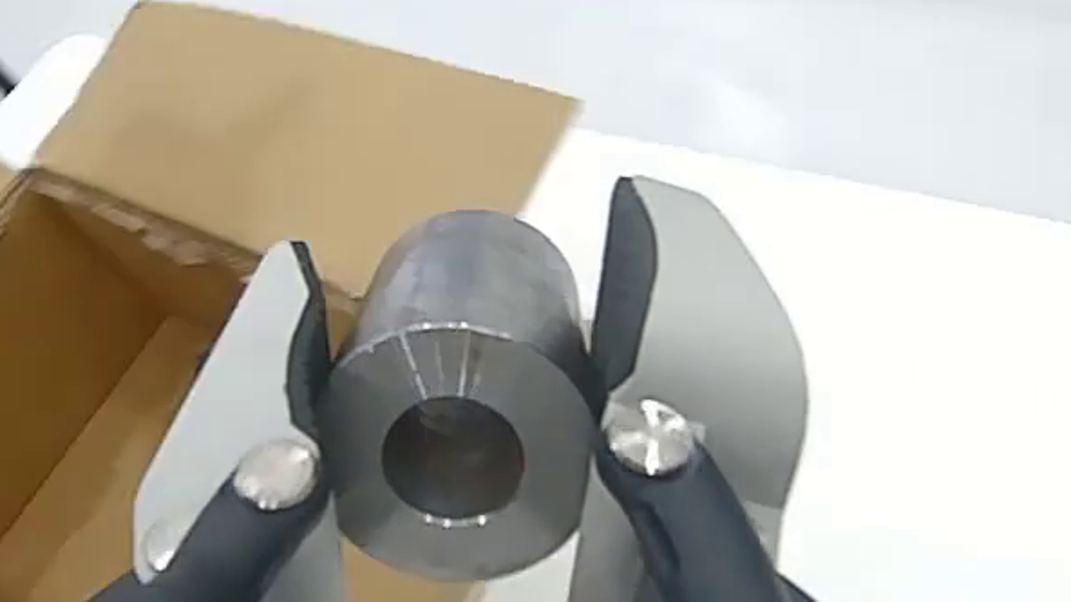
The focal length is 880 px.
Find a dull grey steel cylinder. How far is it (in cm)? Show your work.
Pixel: (453, 407)
Edges: (457, 212), (457, 579)
Size in the image = 579 - 212 = 367 px
Actual size ≈ 5.2 cm
Depth = focal length × actual size / size in the image = 880 × 5.2 / 367 = 12.5 cm
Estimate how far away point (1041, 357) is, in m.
0.438
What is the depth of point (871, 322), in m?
0.472
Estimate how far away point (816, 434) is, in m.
0.448
